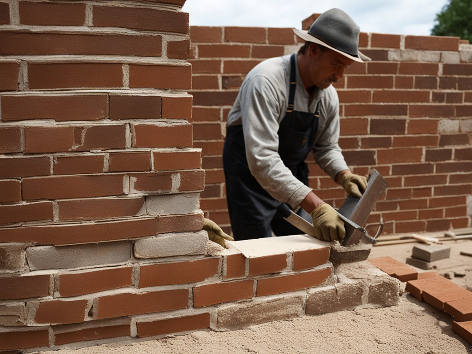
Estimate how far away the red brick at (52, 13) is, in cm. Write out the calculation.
Edges: (19, 12), (84, 15)
True span ≈ 22.9 cm
Apparent span = √((84 - 19)² + (15 - 12)²) = 65 px
Focal length ≈ 430 px
Depth = focal length · true span / apparent span = 430 · 22.9 / 65 = 151.5 cm
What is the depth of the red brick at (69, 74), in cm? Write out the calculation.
Edges: (28, 75), (122, 75)
True span ≈ 34.1 cm
Apparent span = 122 - 28 = 94 px
Depth = focal length · true span / apparent span = 430 · 34.1 / 94 = 156.0 cm
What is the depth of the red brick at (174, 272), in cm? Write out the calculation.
Edges: (139, 277), (218, 267)
True span ≈ 33.4 cm
Apparent span = √((218 - 139)² + (277 - 267)²) = 80 px
Depth = focal length · true span / apparent span = 430 · 33.4 / 80 = 179.5 cm
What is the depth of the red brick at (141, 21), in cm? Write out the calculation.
Edges: (92, 14), (188, 23)
True span ≈ 35.6 cm
Apparent span = √((188 - 92)² + (23 - 14)²) = 96 px
Depth = focal length · true span / apparent span = 430 · 35.6 / 96 = 159.5 cm
